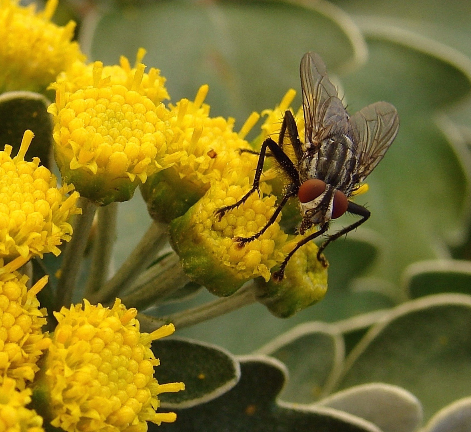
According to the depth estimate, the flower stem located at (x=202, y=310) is 6 centimeters from the camera.
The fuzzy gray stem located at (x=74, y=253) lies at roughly 6 centimeters from the camera.
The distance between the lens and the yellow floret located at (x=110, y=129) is 5 centimeters.
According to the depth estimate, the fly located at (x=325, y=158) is 6 centimeters from the camera.
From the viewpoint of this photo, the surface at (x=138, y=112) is 6 centimeters away.
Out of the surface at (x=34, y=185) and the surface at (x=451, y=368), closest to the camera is the surface at (x=34, y=185).
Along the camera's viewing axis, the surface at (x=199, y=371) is 6 centimeters out.
